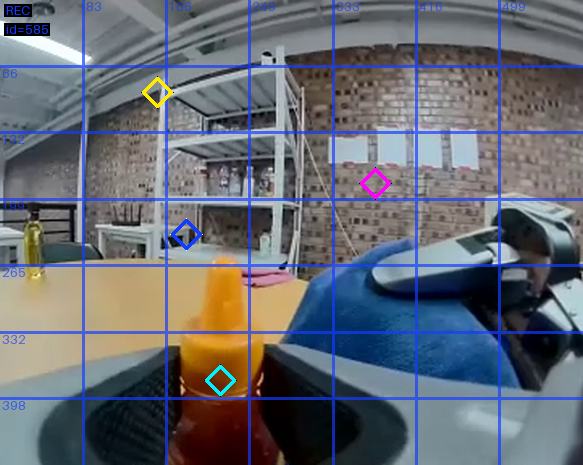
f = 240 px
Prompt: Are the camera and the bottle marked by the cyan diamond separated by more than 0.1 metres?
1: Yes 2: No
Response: 2

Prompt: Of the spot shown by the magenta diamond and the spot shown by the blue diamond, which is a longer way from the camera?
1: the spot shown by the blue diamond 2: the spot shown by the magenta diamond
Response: 1

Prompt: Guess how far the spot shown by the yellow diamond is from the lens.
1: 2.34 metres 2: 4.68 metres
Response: 1

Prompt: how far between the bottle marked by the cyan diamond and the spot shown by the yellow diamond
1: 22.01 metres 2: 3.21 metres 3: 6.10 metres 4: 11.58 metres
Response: 2

